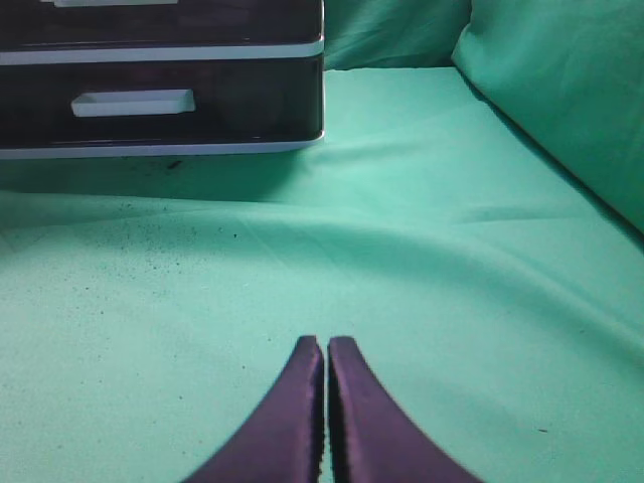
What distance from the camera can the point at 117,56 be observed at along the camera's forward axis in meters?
0.311

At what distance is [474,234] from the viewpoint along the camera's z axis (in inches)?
11.09

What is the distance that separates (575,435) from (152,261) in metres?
0.220

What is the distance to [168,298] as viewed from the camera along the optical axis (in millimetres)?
256

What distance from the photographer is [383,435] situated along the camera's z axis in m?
0.076

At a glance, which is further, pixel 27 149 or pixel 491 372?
pixel 27 149

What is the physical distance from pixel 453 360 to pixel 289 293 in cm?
8.7

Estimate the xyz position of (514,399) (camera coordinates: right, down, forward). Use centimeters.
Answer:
(7.8, 7.2, 20.4)

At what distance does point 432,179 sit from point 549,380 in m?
0.154

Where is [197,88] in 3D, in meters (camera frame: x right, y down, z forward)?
(-0.083, -0.088, 0.324)

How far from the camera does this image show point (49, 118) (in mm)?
336

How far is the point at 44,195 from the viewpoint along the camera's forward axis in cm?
32.9

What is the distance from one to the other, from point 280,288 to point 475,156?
177 mm

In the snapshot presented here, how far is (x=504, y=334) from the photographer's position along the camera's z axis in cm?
22.9

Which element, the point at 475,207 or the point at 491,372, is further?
the point at 475,207

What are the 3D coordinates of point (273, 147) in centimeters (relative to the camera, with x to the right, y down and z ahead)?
(-3.6, -5.4, 35.2)

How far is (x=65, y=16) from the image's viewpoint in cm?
30.3

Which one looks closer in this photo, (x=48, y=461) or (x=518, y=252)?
(x=48, y=461)

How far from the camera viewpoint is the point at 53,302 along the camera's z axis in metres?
0.258

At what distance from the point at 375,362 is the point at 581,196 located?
0.585 ft

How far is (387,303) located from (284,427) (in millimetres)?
173
